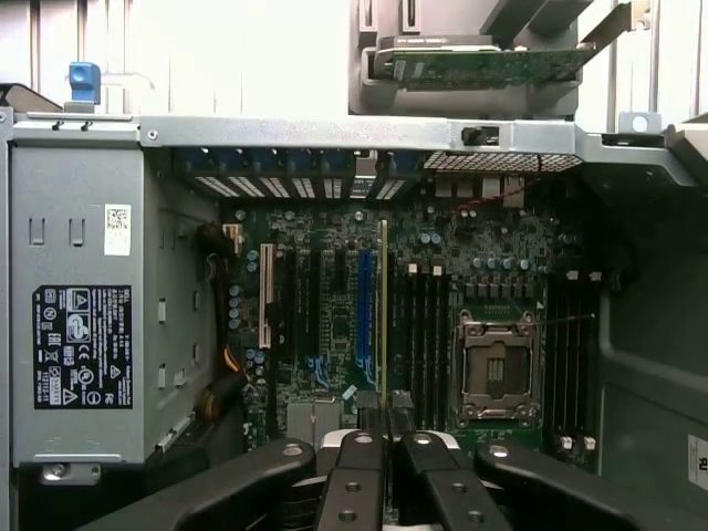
Query: Compute the depth of point (278,274) in camera coordinates. Answer in a sentence.
Result: It's roughly 36.8cm from the lens.
Query: Range to the processor socket near (496,372)? Answer in a sentence.
Result: The camera is 37.5cm from the processor socket near (496,372).
Query: Which object lies further away from the lens, point (115,399) or point (564,271)? Answer in a sentence.
Result: I think point (564,271).
Query: distance the processor socket near (496,372) and point (115,399)
Answer in a sentence.
Result: I'd say 29.0cm.
